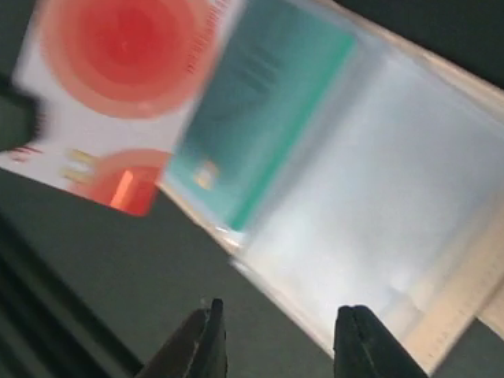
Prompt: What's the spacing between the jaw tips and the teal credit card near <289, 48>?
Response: approximately 131 mm

